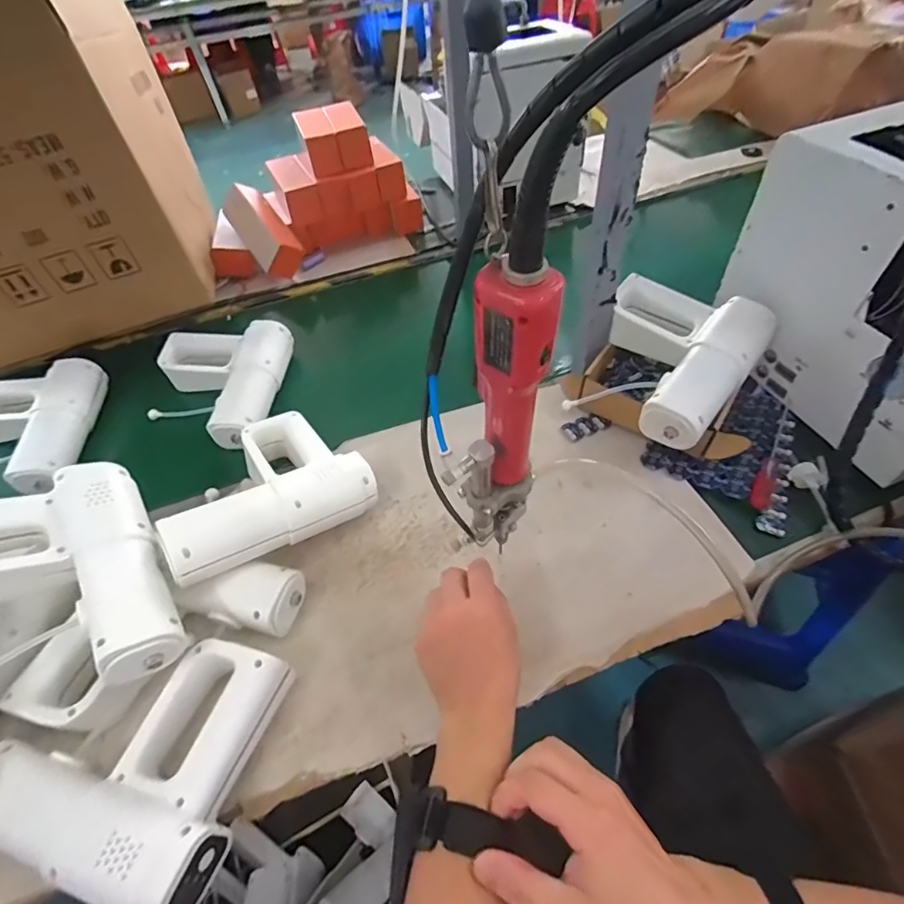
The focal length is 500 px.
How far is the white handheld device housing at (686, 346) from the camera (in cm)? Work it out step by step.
Edges: (698, 301), (666, 447)
Physical size ≈ 17.5 cm
Size in pixels = sqrt((698 - 666)^2 + (447 - 301)^2) = 149 px
Distance from the camera = focal length * physical size / size in pixels = 500 * 17.5 / 149 = 58.7 cm
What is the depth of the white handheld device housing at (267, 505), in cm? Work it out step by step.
Edges: (158, 541), (365, 459)
Physical size ≈ 24.0 cm
Size in pixels = sqrt((365 - 158)^2 + (541 - 459)^2) = 223 px
Distance from the camera = focal length * physical size / size in pixels = 500 * 24.0 / 223 = 53.8 cm
